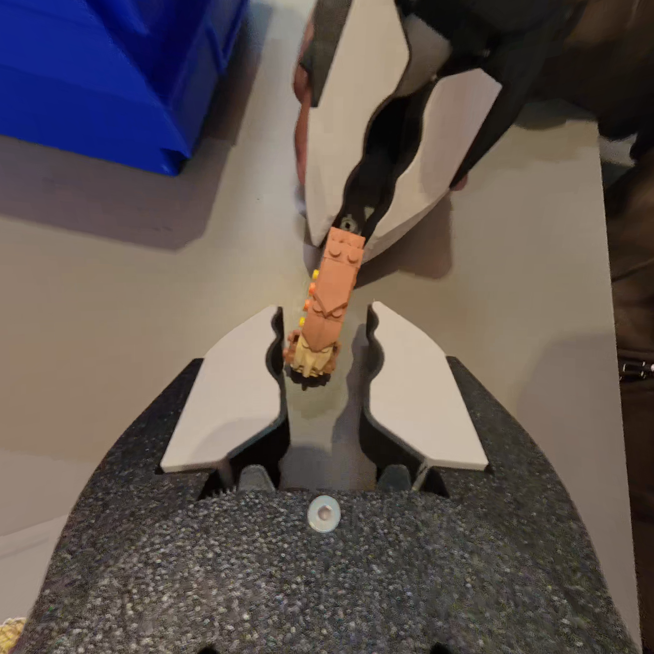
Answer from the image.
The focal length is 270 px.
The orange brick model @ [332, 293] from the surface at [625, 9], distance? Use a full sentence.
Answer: A straight line from the orange brick model @ [332, 293] to the surface at [625, 9] would be 0.288 m long.
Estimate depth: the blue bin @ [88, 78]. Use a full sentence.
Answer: Relative to the camera, the blue bin @ [88, 78] sits at a depth of 0.109 m.
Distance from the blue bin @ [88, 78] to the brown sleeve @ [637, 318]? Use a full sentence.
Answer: As the crow flies, the brown sleeve @ [637, 318] to the blue bin @ [88, 78] is 0.336 m.
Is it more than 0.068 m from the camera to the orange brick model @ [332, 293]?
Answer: yes
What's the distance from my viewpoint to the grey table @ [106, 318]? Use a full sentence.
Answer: In this image, the depth of the grey table @ [106, 318] is roughly 0.143 m.
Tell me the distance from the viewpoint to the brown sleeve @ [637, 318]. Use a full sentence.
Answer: The brown sleeve @ [637, 318] appears at a camera distance of 0.192 m.
